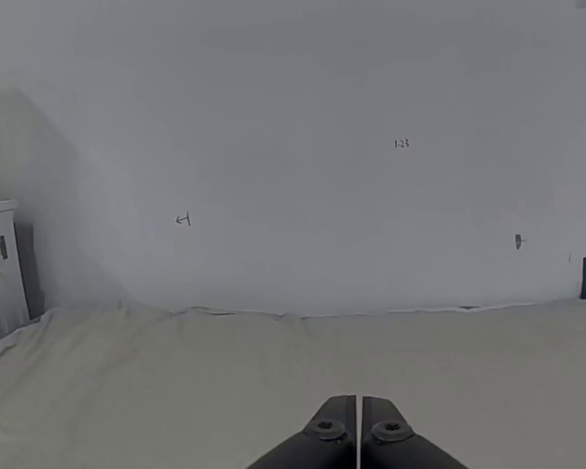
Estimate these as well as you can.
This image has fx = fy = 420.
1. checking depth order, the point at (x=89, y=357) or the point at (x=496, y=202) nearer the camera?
the point at (x=89, y=357)
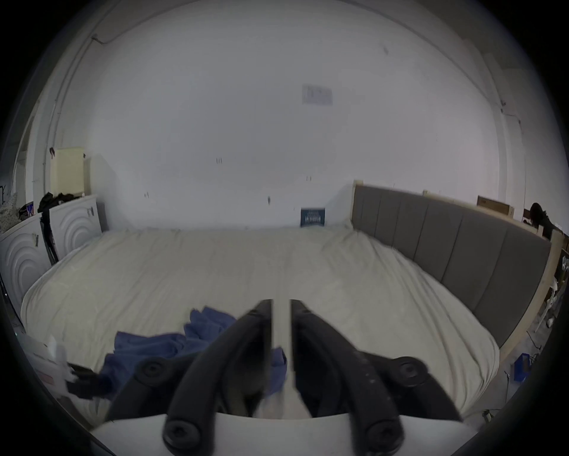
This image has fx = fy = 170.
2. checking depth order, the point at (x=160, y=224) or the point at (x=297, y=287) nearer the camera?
the point at (x=297, y=287)
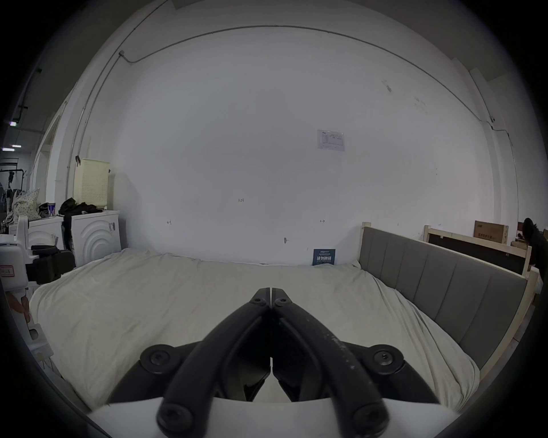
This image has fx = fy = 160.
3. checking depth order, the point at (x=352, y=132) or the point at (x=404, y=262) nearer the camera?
the point at (x=404, y=262)
